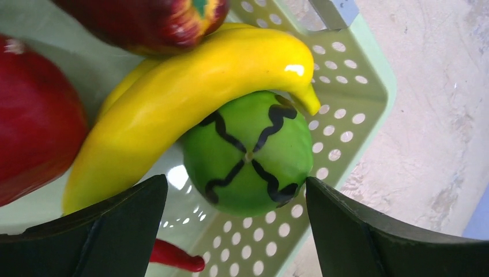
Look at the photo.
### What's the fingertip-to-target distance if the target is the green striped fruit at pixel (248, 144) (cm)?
roughly 3.9 centimetres

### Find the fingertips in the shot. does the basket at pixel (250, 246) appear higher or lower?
lower

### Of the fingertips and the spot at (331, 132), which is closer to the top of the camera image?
the spot at (331, 132)

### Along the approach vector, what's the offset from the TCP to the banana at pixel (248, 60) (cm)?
roughly 2.3 centimetres

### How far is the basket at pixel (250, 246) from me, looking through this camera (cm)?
roughly 17.8 centimetres

